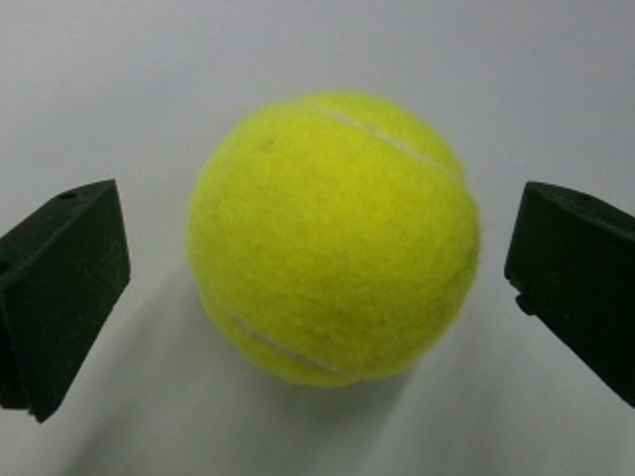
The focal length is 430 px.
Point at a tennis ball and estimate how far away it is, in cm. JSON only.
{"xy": [334, 221], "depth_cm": 7.1}
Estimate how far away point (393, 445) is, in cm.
11.6
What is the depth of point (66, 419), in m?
0.108
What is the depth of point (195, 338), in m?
0.121
